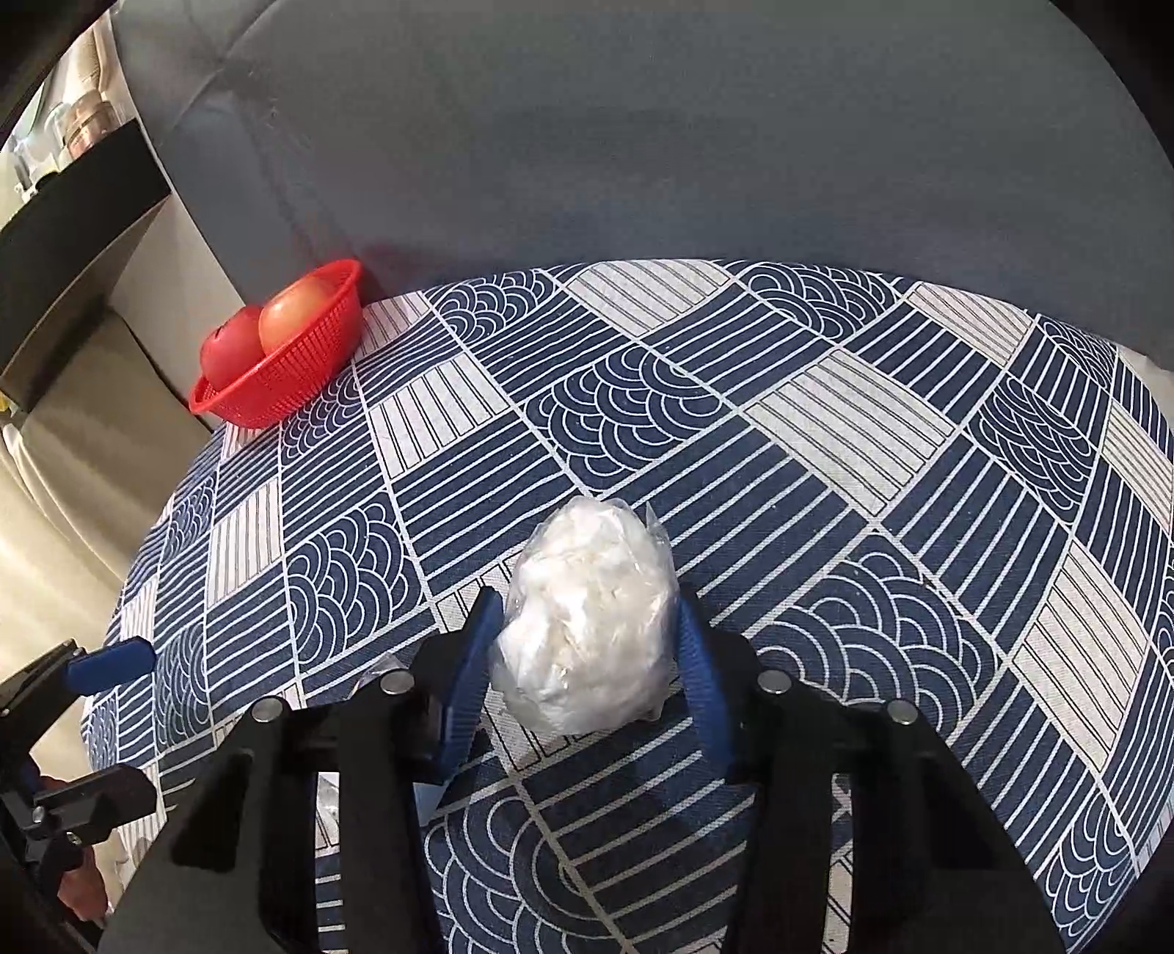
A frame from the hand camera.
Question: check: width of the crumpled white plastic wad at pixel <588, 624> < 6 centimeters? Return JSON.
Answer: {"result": true}

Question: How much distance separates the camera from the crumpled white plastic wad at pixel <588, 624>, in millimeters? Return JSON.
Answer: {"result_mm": 96}

